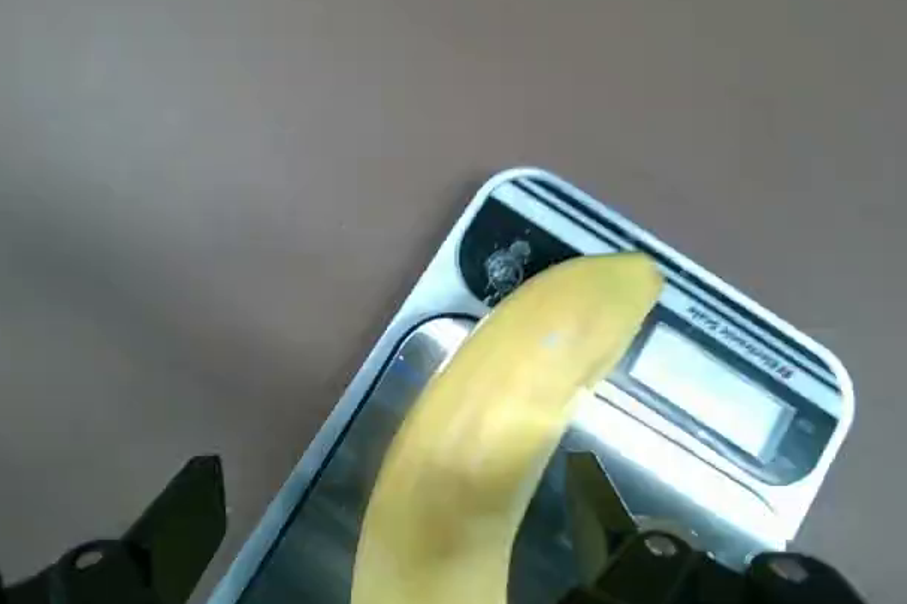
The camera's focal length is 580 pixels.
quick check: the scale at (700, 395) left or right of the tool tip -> Right
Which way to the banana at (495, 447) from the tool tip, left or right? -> Right
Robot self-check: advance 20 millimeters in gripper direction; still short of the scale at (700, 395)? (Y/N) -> Y
